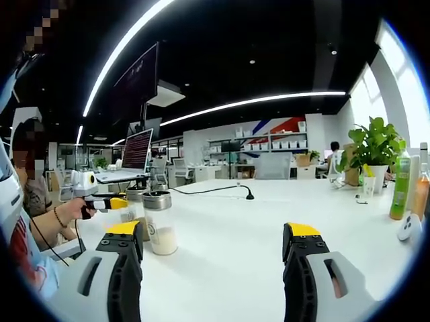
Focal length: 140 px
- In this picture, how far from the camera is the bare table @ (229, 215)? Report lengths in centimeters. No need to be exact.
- roughly 43 centimeters
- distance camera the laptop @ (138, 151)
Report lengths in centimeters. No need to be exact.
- roughly 74 centimeters
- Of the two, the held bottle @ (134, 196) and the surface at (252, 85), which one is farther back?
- the surface at (252, 85)
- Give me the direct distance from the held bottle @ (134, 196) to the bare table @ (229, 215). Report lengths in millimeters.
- roughly 298 millimeters
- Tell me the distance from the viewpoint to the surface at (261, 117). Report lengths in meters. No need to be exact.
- roughly 5.23 meters
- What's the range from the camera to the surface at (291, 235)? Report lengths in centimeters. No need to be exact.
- roughly 8 centimeters
